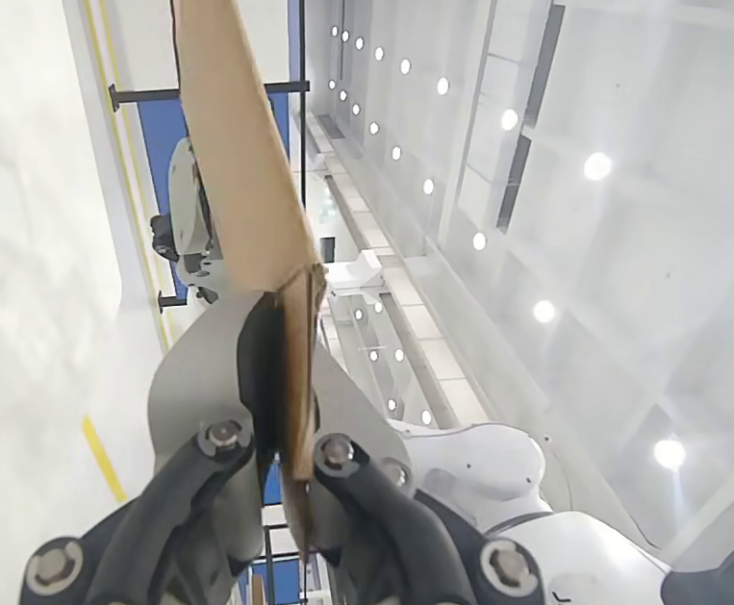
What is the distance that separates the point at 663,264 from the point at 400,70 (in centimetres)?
483.2

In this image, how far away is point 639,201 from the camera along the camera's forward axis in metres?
4.31

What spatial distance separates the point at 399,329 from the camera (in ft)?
22.56

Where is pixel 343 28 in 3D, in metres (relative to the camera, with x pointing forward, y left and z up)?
(7.448, 0.361, 4.304)

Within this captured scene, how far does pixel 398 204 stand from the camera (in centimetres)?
750.2

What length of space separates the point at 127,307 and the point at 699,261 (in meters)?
4.19

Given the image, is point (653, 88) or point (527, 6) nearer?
point (653, 88)

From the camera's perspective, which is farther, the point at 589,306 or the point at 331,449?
the point at 589,306

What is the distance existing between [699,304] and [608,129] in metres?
1.72

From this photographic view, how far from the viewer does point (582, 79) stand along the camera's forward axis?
4.70m

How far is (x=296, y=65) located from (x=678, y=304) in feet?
11.45

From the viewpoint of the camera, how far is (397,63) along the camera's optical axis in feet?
23.96

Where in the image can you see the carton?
(235, 134)

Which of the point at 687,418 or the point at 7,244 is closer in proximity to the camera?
the point at 7,244

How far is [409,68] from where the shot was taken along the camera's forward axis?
7056mm

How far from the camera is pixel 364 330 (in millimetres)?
6936

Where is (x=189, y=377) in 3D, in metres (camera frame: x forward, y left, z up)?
(0.100, 0.040, -0.017)

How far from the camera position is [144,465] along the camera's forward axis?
2.60 meters
